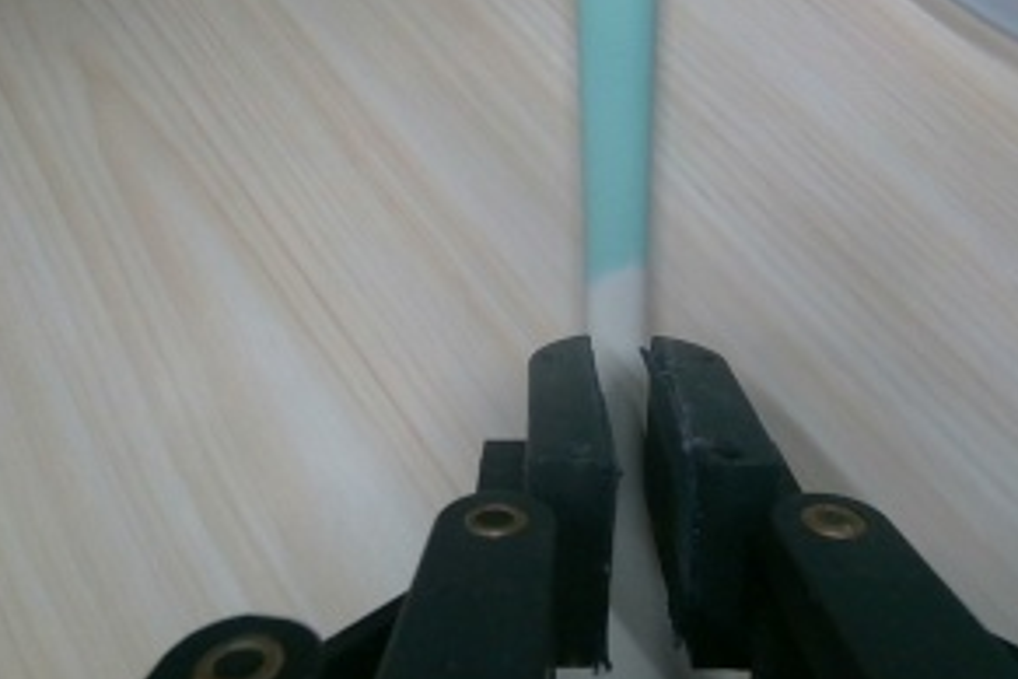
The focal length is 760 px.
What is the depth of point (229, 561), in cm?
11.8
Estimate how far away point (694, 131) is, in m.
0.129
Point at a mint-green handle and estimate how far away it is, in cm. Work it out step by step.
Location: (624, 68)
Edge pixels: (582, 106), (652, 106)
Span in the image = 652 - 582 = 70 px
True span: about 1.2 cm
Distance from the camera = focal length * true span / span in the image = 760 * 1.2 / 70 = 13.0 cm
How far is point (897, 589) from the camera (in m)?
0.060
